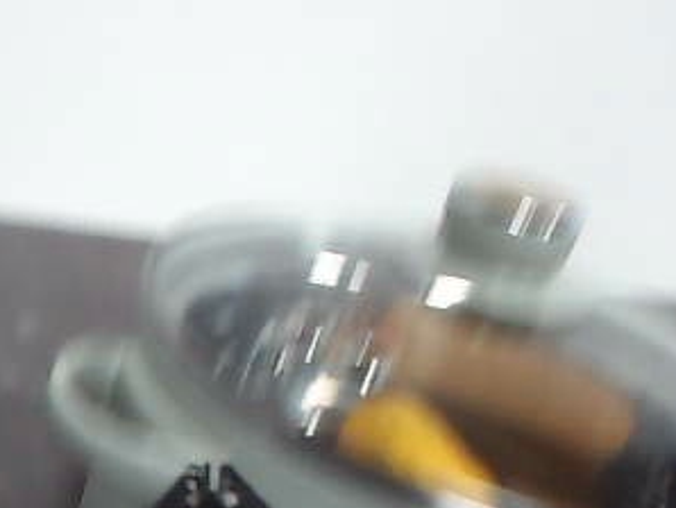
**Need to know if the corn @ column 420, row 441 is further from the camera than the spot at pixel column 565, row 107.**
No

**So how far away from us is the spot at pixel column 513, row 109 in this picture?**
0.930 m

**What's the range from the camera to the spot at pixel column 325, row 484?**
0.273 m

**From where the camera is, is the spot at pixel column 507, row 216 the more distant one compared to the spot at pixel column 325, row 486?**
Yes

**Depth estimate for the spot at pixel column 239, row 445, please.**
0.284 m

